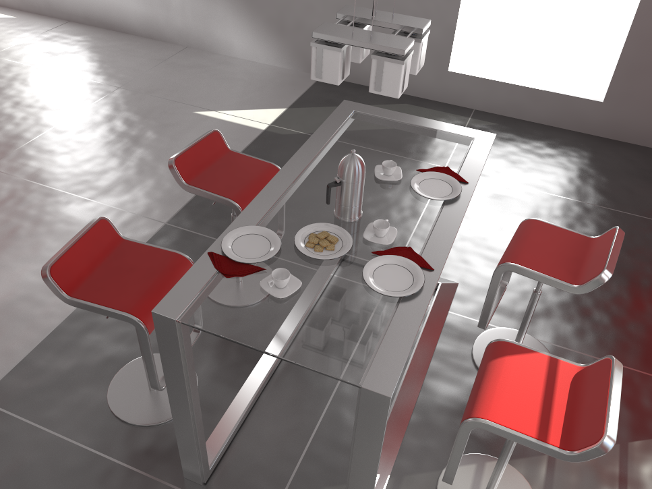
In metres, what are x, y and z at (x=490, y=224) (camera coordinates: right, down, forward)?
(1.11, -0.14, 4.03)

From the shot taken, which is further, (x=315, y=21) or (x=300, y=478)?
(x=315, y=21)

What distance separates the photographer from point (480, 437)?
2746 mm

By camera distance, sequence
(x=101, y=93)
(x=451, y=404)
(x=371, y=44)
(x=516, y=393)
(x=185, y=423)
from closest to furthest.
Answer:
(x=371, y=44) < (x=516, y=393) < (x=185, y=423) < (x=451, y=404) < (x=101, y=93)

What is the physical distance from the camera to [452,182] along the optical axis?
2.54 meters

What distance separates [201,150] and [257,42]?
316 cm

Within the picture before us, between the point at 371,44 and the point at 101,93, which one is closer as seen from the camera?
the point at 371,44

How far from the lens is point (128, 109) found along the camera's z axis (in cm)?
505

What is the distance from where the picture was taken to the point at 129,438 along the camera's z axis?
8.73ft

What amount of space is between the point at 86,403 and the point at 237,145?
245cm

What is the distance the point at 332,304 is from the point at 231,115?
345 centimetres

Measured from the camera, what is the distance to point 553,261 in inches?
102

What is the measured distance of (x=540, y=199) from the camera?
429 cm

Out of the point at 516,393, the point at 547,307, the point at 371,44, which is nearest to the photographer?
the point at 371,44

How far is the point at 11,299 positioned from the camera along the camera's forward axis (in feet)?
10.8

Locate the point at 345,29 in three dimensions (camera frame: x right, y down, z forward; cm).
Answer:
(6, -67, 187)

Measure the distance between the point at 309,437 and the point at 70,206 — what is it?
2332mm

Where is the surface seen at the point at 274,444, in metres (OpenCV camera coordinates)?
(-0.23, 0.89, 2.67)

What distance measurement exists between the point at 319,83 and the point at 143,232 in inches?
102

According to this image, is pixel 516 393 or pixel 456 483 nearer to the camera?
pixel 516 393

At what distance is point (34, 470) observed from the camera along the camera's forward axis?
252cm

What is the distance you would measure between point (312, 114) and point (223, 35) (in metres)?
1.53

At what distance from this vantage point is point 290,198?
2411 mm
